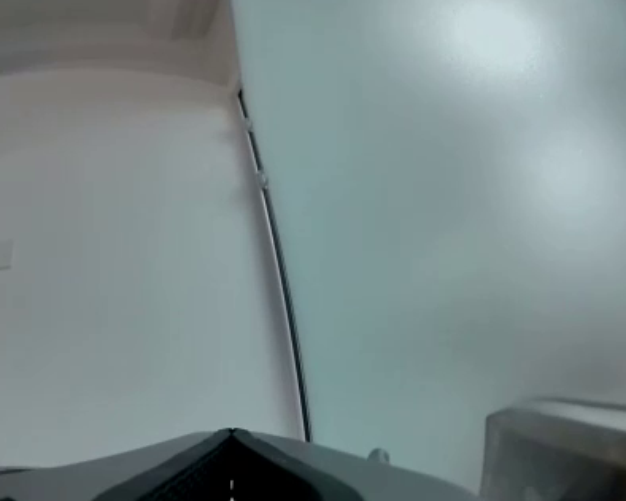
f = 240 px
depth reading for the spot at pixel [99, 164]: 62.1 centimetres
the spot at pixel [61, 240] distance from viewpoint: 45.5 centimetres
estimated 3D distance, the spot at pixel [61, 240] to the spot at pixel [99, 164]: 32.0 centimetres
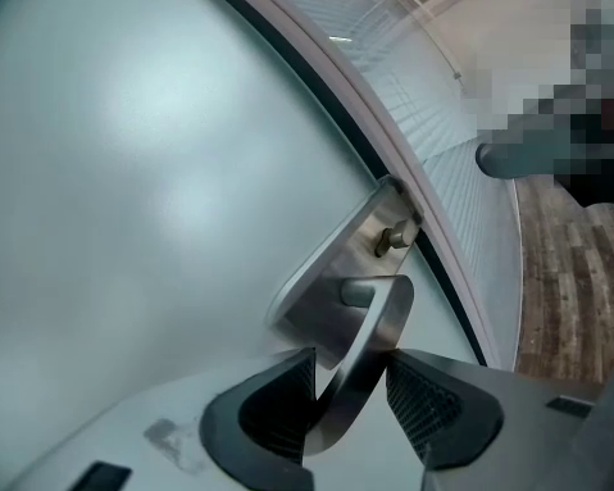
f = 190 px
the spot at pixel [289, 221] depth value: 16.0 centimetres
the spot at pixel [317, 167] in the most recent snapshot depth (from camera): 18.1 centimetres
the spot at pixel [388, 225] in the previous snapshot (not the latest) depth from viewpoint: 57.6 centimetres
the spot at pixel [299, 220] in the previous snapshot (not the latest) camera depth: 81.6 centimetres
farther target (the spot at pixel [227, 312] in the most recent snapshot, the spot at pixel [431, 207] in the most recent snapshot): the spot at pixel [431, 207] in the most recent snapshot
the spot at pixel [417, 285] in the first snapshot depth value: 51.2 centimetres
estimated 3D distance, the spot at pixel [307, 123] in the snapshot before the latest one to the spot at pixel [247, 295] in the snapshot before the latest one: 61.1 centimetres
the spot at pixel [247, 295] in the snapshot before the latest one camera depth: 79.2 centimetres
